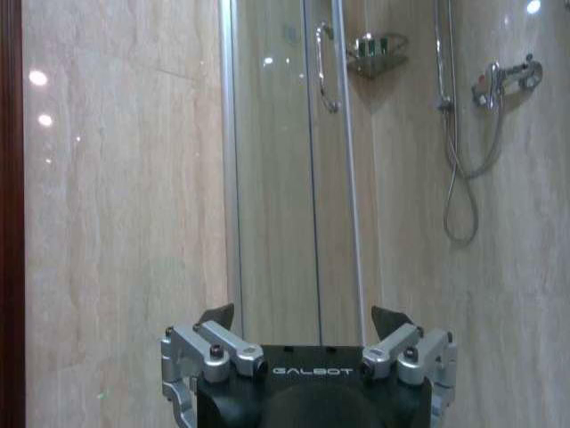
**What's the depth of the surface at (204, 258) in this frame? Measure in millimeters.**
around 925mm

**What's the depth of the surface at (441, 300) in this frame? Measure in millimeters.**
around 1247mm

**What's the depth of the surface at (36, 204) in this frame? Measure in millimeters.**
around 689mm

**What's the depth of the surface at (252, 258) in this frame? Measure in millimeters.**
around 919mm

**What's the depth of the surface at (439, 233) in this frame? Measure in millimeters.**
around 1263mm

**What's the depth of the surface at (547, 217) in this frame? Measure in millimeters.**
around 1008mm

